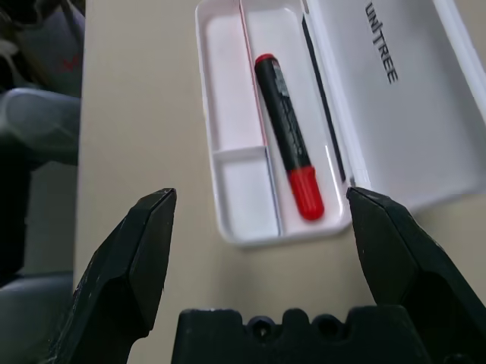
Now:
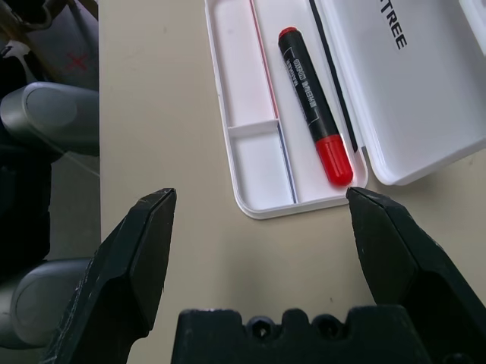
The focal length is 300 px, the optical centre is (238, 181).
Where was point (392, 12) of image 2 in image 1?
[384, 44]
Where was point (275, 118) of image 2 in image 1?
[262, 144]
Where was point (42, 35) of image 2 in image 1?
[33, 35]
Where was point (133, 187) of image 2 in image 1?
[111, 209]
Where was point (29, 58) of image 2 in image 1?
[18, 59]
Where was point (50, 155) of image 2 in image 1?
[29, 163]
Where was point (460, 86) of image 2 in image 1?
[451, 129]
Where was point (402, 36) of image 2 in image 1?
[393, 70]
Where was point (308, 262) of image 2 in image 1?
[291, 296]
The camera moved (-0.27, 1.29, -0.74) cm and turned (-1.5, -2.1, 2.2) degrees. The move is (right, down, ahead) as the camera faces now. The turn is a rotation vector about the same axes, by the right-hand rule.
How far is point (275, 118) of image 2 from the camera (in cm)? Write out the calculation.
Match in image 1: (262, 144)
Lens distortion: small
With the camera's turn undone = (262, 144) rotated by (1.5, 2.1, -2.2) degrees = (272, 135)
Parallax in y = 135 − 118 = 17 px
Pixels from centre = 135 − 181 = -46 px
Depth = (focal length × move down − pixels from centre × move ahead) / parallax = (300 × 1.29 − (-46) × (-0.74)) / 17 = (387 − 34.04) / 17 = 352.96 / 17 = 20.8 cm
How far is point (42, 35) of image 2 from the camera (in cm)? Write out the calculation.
Match in image 1: (33, 35)
Lens distortion: small
With the camera's turn undone = (33, 35) rotated by (1.5, 2.1, -2.2) degrees = (41, 37)
Parallax in y = 37 − 35 = 2 px, too small to triangulate
Depth by eye ≈ 113.5 cm
